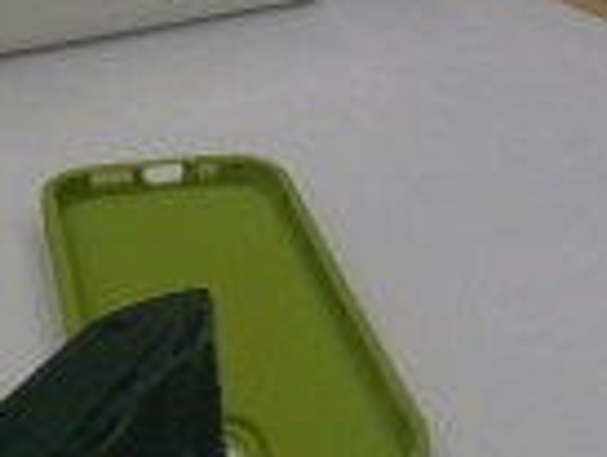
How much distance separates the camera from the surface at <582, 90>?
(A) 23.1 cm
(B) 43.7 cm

(B) 43.7 cm

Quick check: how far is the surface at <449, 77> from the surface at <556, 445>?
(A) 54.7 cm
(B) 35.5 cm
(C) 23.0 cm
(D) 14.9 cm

(C) 23.0 cm

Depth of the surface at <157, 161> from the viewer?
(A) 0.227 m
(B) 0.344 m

(B) 0.344 m

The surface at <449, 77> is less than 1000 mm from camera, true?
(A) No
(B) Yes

(B) Yes

